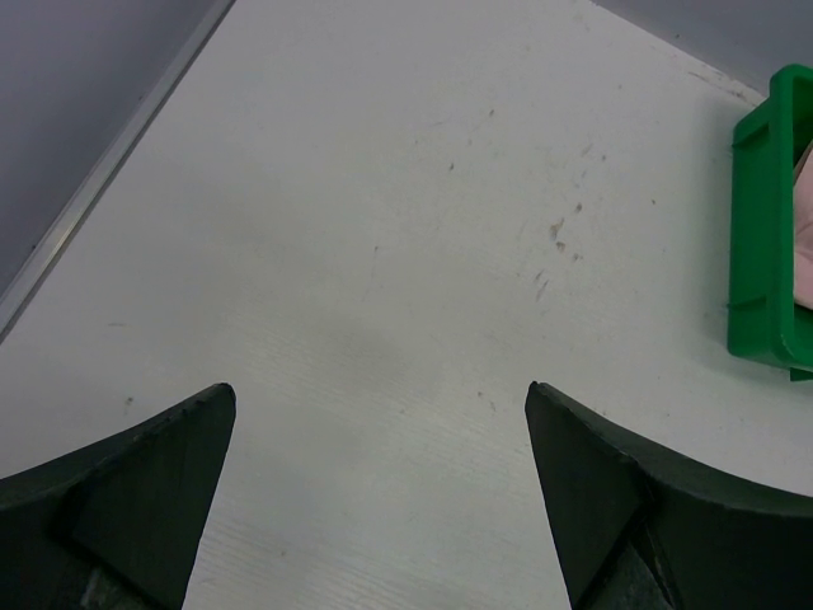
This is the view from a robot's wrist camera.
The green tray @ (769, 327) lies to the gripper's right.
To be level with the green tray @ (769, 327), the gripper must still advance 0.13 metres.
